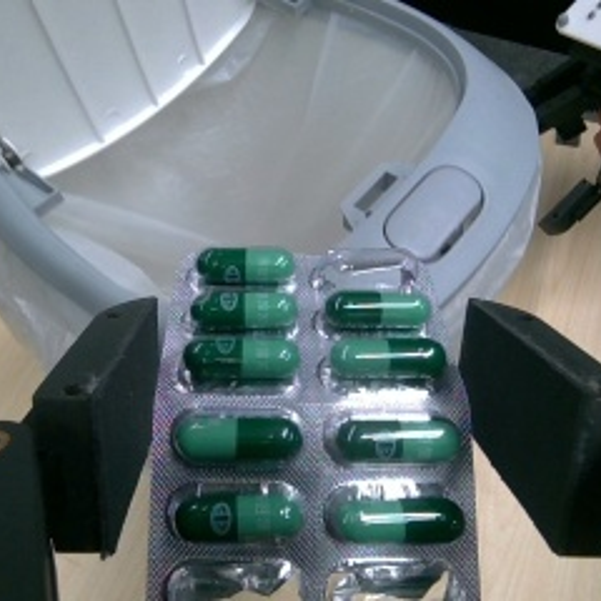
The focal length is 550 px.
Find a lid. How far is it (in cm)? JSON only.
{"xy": [68, 68], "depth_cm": 21.3}
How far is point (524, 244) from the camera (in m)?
0.188
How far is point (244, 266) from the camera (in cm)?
10.1
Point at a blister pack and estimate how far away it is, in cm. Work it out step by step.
Position in the image: (311, 441)
Edge pixels: (154, 424), (469, 424)
Size in pixels = 469 − 154 = 315 px
Real size ≈ 5.3 cm
Distance from the camera = focal length × real size / size in pixels = 550 × 5.3 / 315 = 9.3 cm
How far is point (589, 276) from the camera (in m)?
0.440
